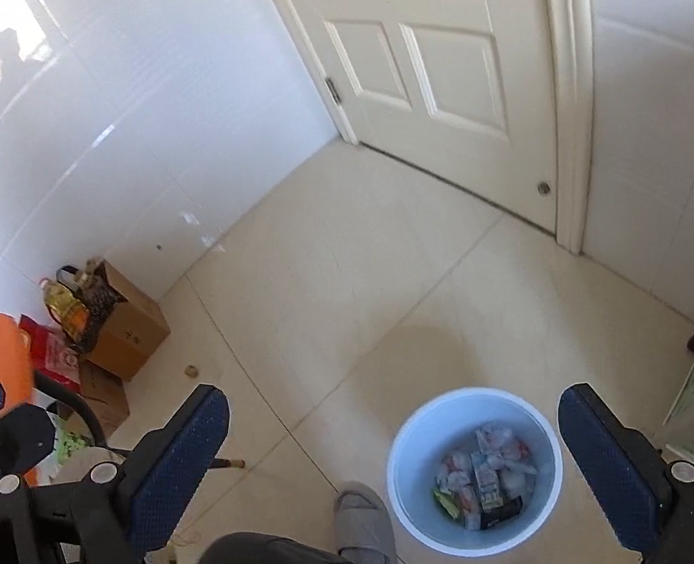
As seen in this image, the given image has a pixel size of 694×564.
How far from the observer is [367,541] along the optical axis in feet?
1.938

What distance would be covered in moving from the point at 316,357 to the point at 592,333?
0.621 meters

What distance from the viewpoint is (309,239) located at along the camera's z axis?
115.5 cm

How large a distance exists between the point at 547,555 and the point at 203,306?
1.104 metres

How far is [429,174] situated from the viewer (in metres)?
1.122

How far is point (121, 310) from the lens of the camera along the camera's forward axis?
1.004 metres

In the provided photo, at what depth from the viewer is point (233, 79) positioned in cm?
104.9

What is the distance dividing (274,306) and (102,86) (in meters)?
0.780

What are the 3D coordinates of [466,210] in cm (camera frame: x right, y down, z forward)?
(30.9, -18.7, 99.8)

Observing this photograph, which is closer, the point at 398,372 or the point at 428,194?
the point at 398,372

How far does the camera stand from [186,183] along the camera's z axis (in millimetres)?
1137

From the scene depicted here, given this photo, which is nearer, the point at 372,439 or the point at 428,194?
the point at 372,439

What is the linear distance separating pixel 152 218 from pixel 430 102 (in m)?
0.870

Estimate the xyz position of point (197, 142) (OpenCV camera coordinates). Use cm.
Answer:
(-45.5, -41.3, 109.0)

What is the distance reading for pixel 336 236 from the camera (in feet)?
3.682

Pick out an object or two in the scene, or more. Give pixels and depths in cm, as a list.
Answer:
- cardboard box [132,339]: 106.8 cm
- trash [484,478]: 59.7 cm

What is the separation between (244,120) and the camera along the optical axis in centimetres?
114.9

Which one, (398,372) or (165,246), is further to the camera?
(165,246)
